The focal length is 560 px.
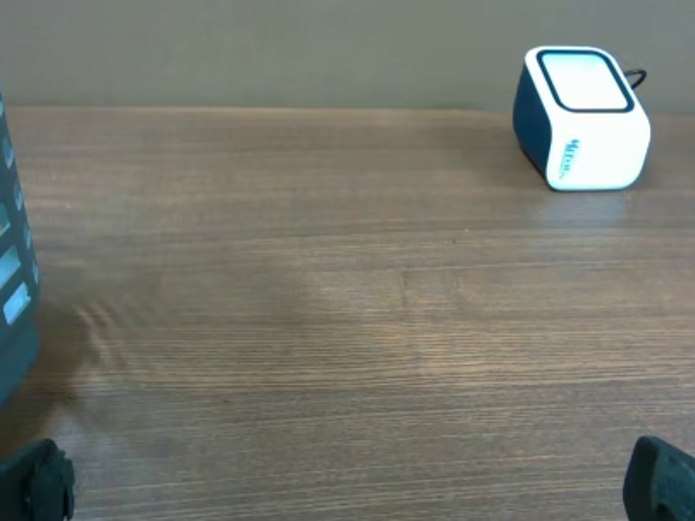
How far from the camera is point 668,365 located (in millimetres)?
332

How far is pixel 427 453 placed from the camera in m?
0.278

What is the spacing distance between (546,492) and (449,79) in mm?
475

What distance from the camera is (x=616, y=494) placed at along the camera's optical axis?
0.263 m

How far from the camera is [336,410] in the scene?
0.297 metres

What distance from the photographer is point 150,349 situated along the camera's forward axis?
325 mm

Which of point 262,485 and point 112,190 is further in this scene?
point 112,190

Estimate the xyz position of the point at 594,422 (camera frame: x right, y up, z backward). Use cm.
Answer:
(13.3, -8.7, -29.6)

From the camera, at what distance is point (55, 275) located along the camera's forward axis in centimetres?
37.3

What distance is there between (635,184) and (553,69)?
0.422 ft

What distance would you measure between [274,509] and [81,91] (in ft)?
1.686

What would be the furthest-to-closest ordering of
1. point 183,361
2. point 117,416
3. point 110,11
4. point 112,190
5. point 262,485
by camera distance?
point 110,11 > point 112,190 > point 183,361 > point 117,416 > point 262,485

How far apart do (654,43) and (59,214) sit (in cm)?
62.5

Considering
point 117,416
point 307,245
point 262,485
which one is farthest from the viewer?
point 307,245

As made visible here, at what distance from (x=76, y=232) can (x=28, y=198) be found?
71mm

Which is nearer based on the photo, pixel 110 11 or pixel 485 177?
pixel 485 177

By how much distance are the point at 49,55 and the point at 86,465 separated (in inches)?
18.35

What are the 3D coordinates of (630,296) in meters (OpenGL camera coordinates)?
(0.195, -0.025, -0.381)

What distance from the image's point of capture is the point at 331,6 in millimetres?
565

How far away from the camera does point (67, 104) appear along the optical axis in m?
0.597

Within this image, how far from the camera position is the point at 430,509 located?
0.254 meters

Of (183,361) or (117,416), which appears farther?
(183,361)

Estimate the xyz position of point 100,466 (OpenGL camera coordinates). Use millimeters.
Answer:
(-118, -99, -265)
